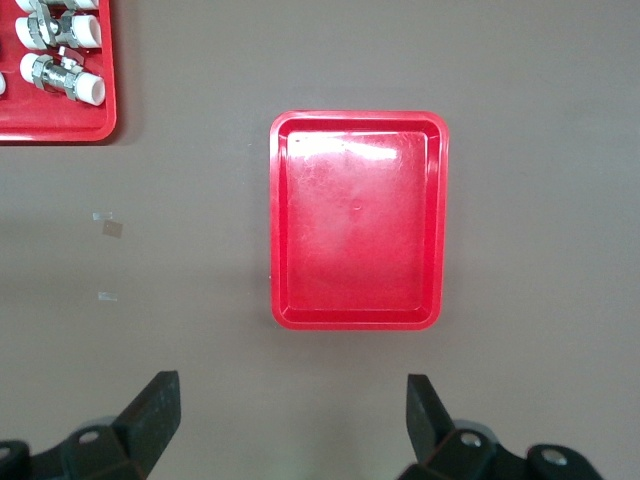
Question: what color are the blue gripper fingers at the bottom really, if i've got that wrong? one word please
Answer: black

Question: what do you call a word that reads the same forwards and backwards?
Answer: it's called a palindrome.

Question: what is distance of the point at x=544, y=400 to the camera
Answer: 25.4 inches

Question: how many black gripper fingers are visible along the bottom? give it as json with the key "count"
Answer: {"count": 2}

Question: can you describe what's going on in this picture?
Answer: a gray surface is seen from above, with a shiny red tray sitting near the middle and another red tray partly in view at the top left holding metal fittings with white ends. two black gripper fingers reach in from the bottom edge, and a few little bits of tape are stuck on the surface at the left.

